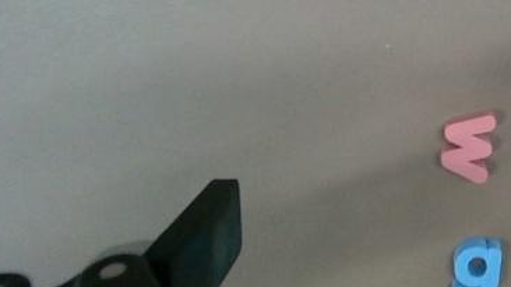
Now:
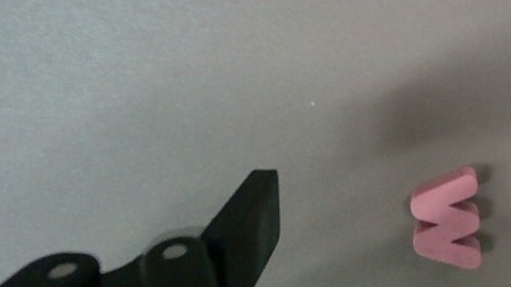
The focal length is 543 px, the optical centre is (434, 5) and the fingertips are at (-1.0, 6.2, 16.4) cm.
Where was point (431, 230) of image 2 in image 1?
[456, 151]
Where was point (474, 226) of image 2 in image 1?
[487, 152]
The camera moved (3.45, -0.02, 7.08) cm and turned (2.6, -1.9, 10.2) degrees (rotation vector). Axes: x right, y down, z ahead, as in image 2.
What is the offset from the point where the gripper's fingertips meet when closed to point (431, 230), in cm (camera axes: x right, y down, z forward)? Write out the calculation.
Match in image 1: (456, 151)
Lens distortion: small
With the camera's turn undone = (456, 151) rotated by (-2.6, 1.9, -10.2) degrees = (503, 170)
Parallax in x = 503 - 431 = 72 px
Pixels from centre = 503 - 434 = 69 px
Depth = (focal length * move right - pixels from centre * move ahead) / parallax = (543 * 3.45 - 69 * 7.08) / 72 = (1873.35 - 488.52) / 72 = 1384.83 / 72 = 19.2 cm
Right of the camera = (x - centre x) * depth / focal length = (431 - 434) * 19.2 / 543 = -0.1 cm
Down from the camera = (y - centre y) * depth / focal length = (230 - 5) * 19.2 / 543 = 8.0 cm
Offset = (right, down, depth) - fingertips = (-0.1, 8.0, 19.2) - (-1.0, 6.2, 16.4) = (0.9, 1.8, 2.8) cm
If I closed now, would that point be between the fingertips? no
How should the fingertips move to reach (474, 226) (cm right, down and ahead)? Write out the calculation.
Match in image 1: (487, 152)
Lens distortion: small
With the camera's turn undone = (487, 152) rotated by (-2.6, 1.9, -10.2) degrees = (534, 166)
Parallax in x = 534 - 474 = 60 px
Pixels from centre = 534 - 434 = 100 px
Depth = (focal length * move right - pixels from centre * move ahead) / parallax = (543 * 3.45 - 100 * 7.08) / 60 = (1873.35 - 708) / 60 = 1165.35 / 60 = 19.4 cm
Right of the camera = (x - centre x) * depth / focal length = (474 - 434) * 19.4 / 543 = 1.4 cm
Down from the camera = (y - centre y) * depth / focal length = (226 - 5) * 19.4 / 543 = 7.9 cm
Offset = (right, down, depth) - fingertips = (1.4, 7.9, 19.4) - (-1.0, 6.2, 16.4) = (2.4, 1.7, 3.0) cm
If I closed now, would that point be between the fingertips? no
